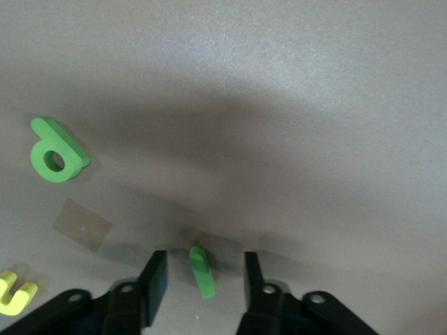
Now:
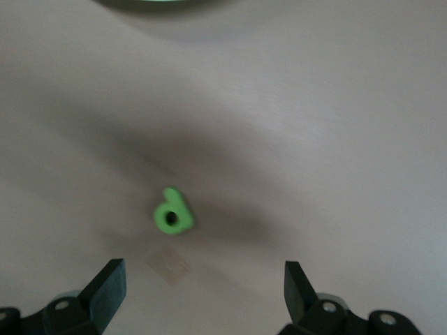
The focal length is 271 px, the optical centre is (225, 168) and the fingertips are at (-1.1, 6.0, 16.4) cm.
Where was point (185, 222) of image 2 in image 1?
[73, 161]
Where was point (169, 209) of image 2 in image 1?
[47, 148]
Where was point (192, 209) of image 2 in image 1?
[80, 142]
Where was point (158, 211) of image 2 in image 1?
[35, 154]
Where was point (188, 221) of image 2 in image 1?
[77, 160]
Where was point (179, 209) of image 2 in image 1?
[60, 145]
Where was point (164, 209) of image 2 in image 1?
[41, 150]
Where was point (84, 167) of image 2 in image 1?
out of view
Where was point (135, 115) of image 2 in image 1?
out of view
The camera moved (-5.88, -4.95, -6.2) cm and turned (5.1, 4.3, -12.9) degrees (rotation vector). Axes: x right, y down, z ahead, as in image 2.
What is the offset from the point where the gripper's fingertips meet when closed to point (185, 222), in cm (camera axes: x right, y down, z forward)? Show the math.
Same point in image 1: (73, 161)
Lens distortion: small
With the camera's turn undone = (73, 161) rotated by (-5.1, -4.3, 12.9) degrees = (49, 148)
Shift in x = 49 - 185 = -136 px
Pixels from centre = 49 - 225 = -176 px
Depth = (focal length * move right - pixels from centre * move ahead) / shift = (271 * (-5.88) - (-176) * (-6.2)) / (-136) = (-1593.48 - 1091.2) / (-136) = -2684.68 / (-136) = 19.7 cm
Right of the camera = (x - centre x) * depth / focal length = (185 - 225) * 19.7 / 271 = -2.9 cm
Down from the camera = (y - centre y) * depth / focal length = (222 - 168) * 19.7 / 271 = 3.9 cm
Offset = (right, down, depth) - fingertips = (-2.9, 3.9, 19.7) - (-1.1, 6.0, 16.4) = (-1.8, -2.1, 3.3) cm
Between the fingers? no
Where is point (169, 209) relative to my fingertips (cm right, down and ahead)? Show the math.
Same point in image 1: (47, 148)
Lens distortion: small
With the camera's turn undone = (47, 148) rotated by (-5.1, -4.3, 12.9) degrees = (25, 128)
Shift in x = 25 - 169 = -144 px
Pixels from centre = 25 - 225 = -200 px
Depth = (focal length * move right - pixels from centre * move ahead) / shift = (271 * (-5.88) - (-200) * (-6.2)) / (-144) = (-1593.48 - 1240) / (-144) = -2833.48 / (-144) = 19.7 cm
Right of the camera = (x - centre x) * depth / focal length = (169 - 225) * 19.7 / 271 = -4.1 cm
Down from the camera = (y - centre y) * depth / focal length = (209 - 168) * 19.7 / 271 = 3.0 cm
Offset = (right, down, depth) - fingertips = (-4.1, 3.0, 19.7) - (-1.1, 6.0, 16.4) = (-3.0, -3.0, 3.3) cm
Between the fingers? no
